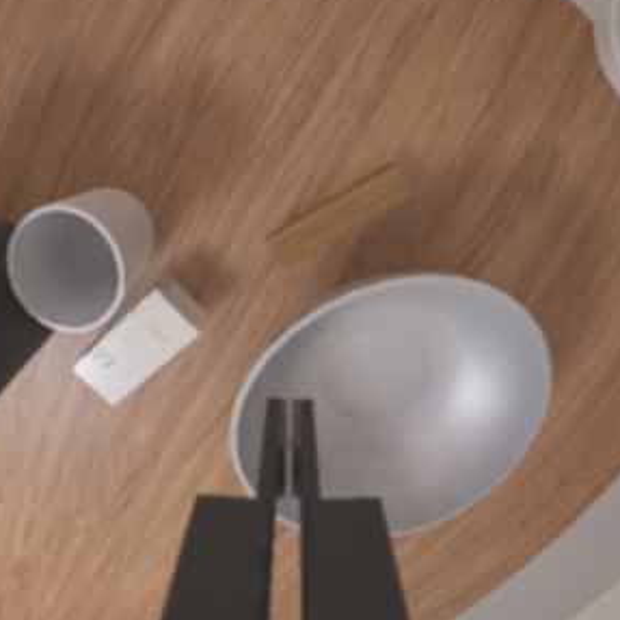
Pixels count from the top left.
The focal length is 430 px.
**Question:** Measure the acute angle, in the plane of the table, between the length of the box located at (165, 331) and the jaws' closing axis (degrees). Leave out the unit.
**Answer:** 41

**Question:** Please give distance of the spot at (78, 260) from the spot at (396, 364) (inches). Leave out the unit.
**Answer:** 8.2

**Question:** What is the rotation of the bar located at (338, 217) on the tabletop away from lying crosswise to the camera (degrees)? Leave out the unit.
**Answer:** 30

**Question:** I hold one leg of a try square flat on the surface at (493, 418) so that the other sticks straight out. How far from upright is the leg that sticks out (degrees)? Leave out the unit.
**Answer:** 59

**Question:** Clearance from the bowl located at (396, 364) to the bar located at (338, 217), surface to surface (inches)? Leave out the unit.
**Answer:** 1.0

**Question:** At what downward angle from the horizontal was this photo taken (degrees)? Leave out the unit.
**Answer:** 65

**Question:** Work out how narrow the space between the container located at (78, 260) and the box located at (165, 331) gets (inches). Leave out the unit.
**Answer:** 0.4

